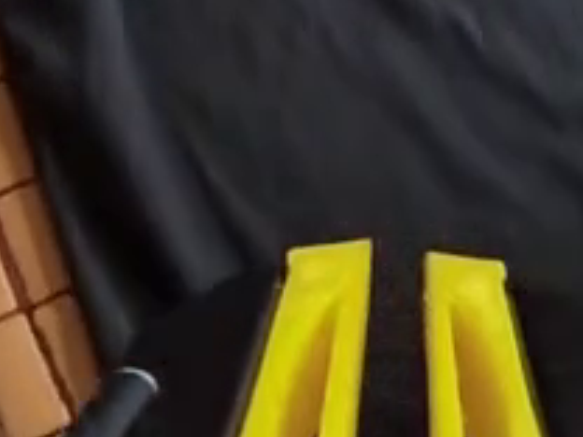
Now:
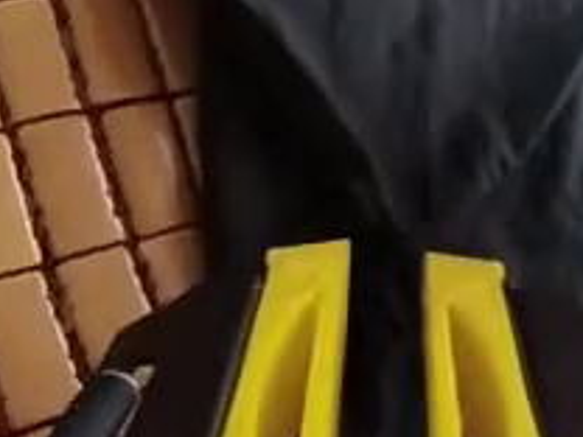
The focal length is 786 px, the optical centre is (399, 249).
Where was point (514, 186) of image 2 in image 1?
out of view
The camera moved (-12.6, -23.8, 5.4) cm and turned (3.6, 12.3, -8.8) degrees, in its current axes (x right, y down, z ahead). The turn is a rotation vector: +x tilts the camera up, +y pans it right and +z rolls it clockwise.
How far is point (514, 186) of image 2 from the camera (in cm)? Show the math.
In image 1: out of view, so can't triangulate
Depth ≈ 27.9 cm
